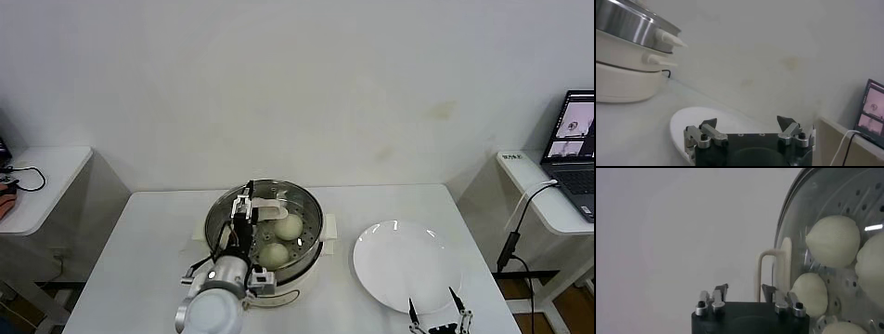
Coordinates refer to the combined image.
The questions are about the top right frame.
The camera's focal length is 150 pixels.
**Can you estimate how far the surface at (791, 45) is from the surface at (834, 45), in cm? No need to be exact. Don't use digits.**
twenty centimetres

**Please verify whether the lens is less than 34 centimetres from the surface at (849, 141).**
no

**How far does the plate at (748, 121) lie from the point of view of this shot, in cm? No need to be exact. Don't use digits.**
sixty-six centimetres

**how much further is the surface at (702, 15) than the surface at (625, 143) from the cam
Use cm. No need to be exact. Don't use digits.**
forty-six centimetres

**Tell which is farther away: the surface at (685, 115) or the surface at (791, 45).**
the surface at (791, 45)

